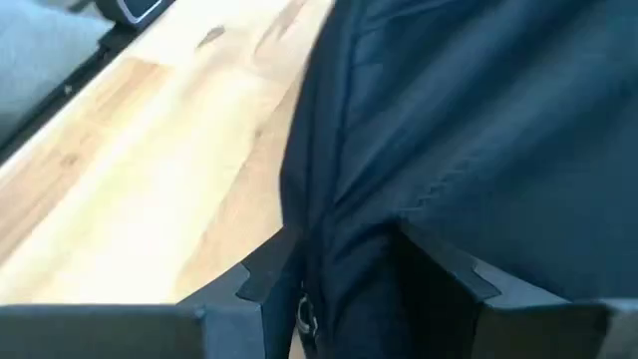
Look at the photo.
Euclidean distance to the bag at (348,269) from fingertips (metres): 0.011
